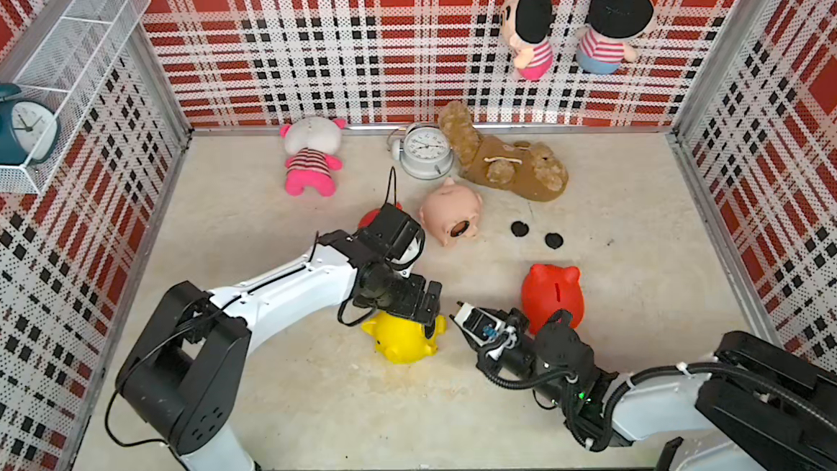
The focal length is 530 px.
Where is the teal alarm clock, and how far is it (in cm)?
(2, 129), 62.1 cm
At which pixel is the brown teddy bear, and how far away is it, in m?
(525, 169), 1.044 m
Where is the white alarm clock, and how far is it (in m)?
(422, 151), 1.144 m
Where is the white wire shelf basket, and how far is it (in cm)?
(18, 125), 65.0 cm
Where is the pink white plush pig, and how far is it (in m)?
(311, 143), 1.131 m
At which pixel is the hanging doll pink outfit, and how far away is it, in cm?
(528, 19), 98.4 cm
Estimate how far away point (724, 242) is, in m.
1.099
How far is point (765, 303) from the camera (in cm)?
100.6
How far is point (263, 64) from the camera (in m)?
1.152
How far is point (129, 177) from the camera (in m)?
1.067
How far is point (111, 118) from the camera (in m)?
0.998
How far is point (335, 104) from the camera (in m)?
1.254
